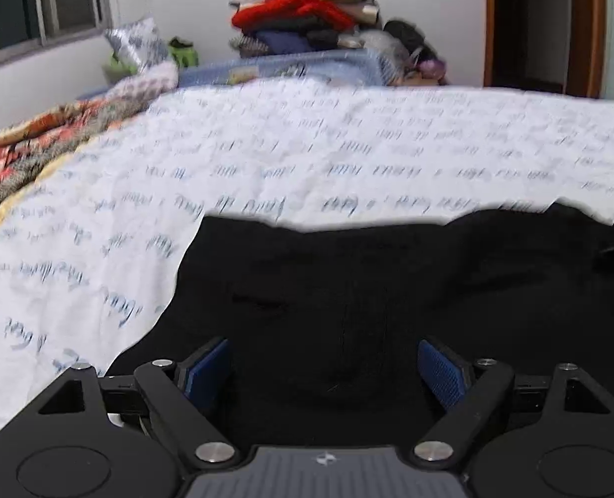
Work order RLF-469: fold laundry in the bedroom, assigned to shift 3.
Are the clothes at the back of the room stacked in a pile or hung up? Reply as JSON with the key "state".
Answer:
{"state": "stacked in a pile"}
Estimate depth: the spot located at (20, 146).
Answer:
It's 0.843 m away.
At what distance from the camera does the doorway located at (537, 7) appear?
Answer:
Roughly 2.894 m from the viewpoint.
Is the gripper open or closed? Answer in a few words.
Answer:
It is open.
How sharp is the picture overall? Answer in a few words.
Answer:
Somewhat soft and blurry.
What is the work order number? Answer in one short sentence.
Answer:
The work order number is RLF-469.
How far is the doorway located at (537, 7) located from the white bed sheet located at (328, 146)?
Answer:
It's about 4.353 m.
